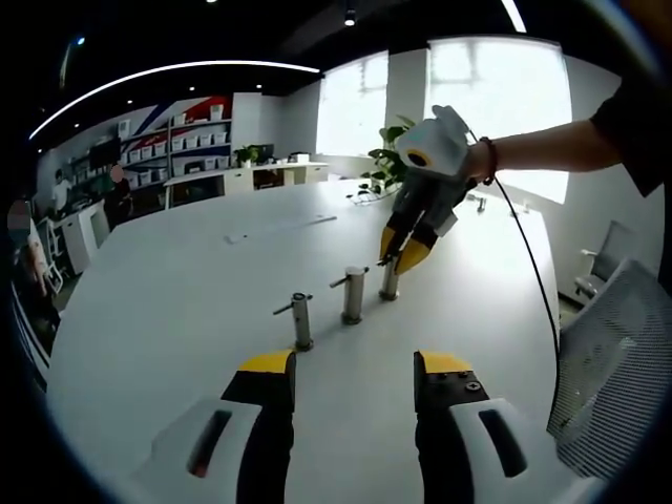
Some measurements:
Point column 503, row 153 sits 21.3 cm from the camera.
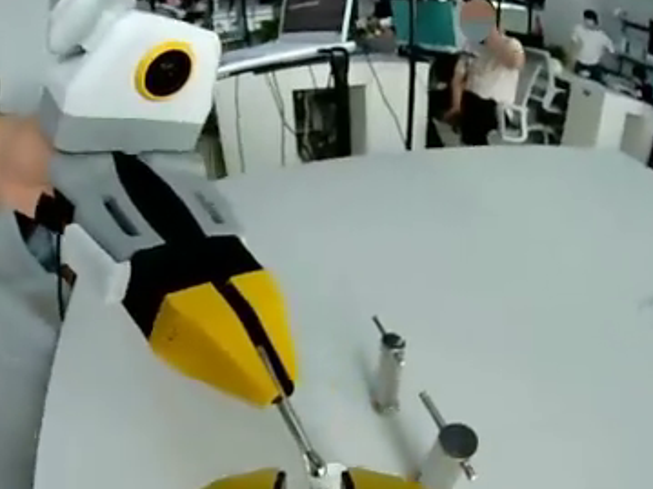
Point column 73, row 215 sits 11.8 cm from the camera.
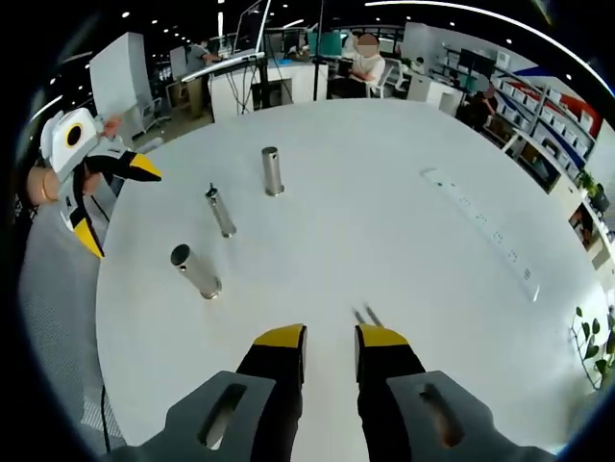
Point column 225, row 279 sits 18.7 cm from the camera.
